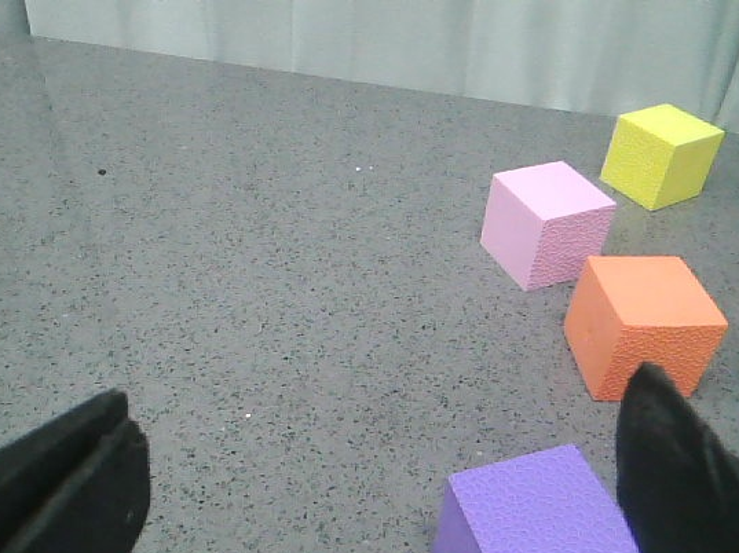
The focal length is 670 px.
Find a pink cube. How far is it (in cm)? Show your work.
Pixel: (548, 216)
Opposite edges: (499, 265), (582, 176)
Span in the image = √((582 - 499)² + (265 - 176)²) = 122 px
True span ≈ 8.3 cm
Depth = focal length · true span / span in the image = 670 · 8.3 / 122 = 45.6 cm
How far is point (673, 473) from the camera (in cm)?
8.9
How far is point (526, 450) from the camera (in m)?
0.36
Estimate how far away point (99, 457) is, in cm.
8.4
